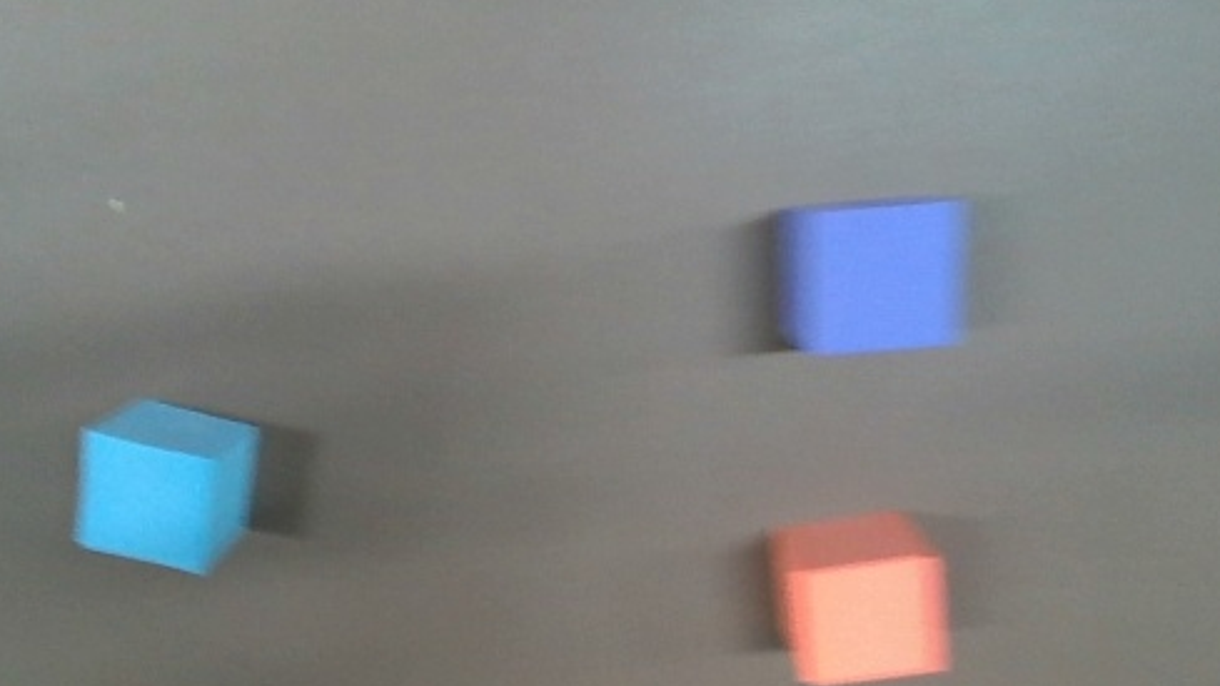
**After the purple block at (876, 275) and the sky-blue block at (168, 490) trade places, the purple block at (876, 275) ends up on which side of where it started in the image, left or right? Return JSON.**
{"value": "left"}

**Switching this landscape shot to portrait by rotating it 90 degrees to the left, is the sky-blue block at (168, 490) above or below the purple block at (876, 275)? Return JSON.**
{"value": "below"}

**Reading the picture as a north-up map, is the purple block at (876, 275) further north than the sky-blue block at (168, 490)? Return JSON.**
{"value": "yes"}

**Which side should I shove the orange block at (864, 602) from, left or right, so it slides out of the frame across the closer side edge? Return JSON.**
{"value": "left"}

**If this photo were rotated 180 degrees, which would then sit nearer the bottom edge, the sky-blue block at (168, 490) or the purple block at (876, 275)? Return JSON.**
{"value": "the purple block"}

